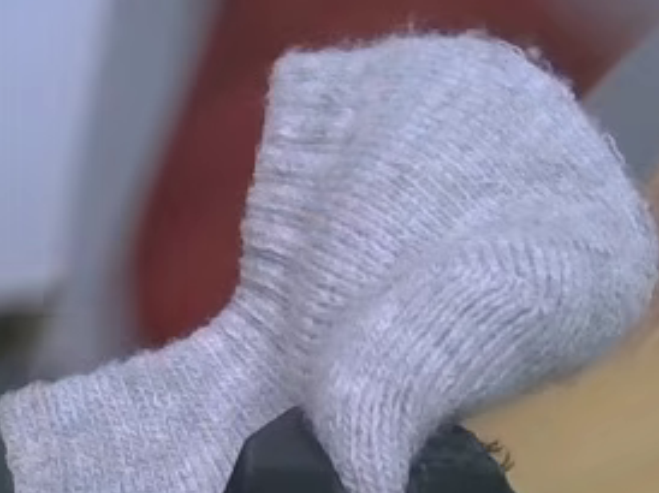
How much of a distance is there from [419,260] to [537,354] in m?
0.014

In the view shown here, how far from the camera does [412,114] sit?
0.355 ft

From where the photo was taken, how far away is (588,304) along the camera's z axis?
0.092 metres

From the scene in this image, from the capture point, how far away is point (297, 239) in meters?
0.108

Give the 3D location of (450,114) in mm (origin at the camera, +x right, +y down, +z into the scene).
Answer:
(13, -15, 108)

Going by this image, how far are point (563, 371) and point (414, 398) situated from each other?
0.069 ft

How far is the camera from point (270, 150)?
115 millimetres

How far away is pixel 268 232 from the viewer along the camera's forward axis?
0.367ft

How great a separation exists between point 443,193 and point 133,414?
0.045 m

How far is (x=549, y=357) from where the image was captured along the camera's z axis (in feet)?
0.296

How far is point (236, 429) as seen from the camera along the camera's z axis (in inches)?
4.13

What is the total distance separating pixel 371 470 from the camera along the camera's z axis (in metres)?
0.074

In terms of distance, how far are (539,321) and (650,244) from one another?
25mm

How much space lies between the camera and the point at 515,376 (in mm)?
88

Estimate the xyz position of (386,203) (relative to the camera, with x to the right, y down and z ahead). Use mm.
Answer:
(6, -4, 100)

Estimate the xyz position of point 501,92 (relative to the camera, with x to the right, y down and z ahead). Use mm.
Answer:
(19, -17, 111)
